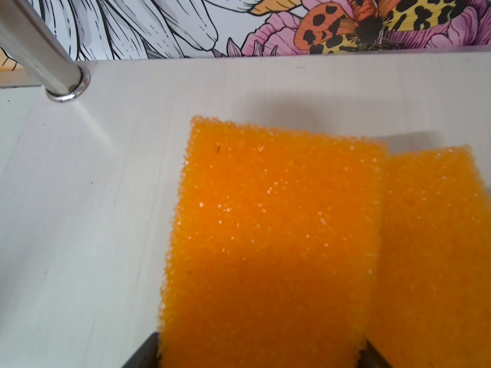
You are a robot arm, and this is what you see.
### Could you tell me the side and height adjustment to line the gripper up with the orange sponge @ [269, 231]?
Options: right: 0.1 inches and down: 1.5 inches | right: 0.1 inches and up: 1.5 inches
right: 0.1 inches and up: 1.5 inches

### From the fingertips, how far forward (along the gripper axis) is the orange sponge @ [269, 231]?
0.3 inches.

